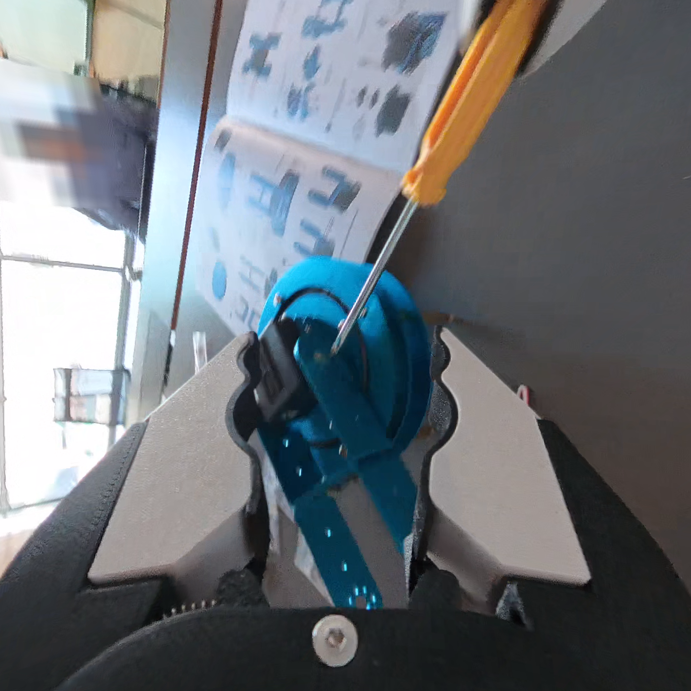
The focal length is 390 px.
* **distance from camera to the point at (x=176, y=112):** 55.3 cm.
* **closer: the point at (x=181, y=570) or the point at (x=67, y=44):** The point at (x=181, y=570).
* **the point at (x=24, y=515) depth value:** 372.1 cm.
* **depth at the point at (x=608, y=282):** 17.7 cm.
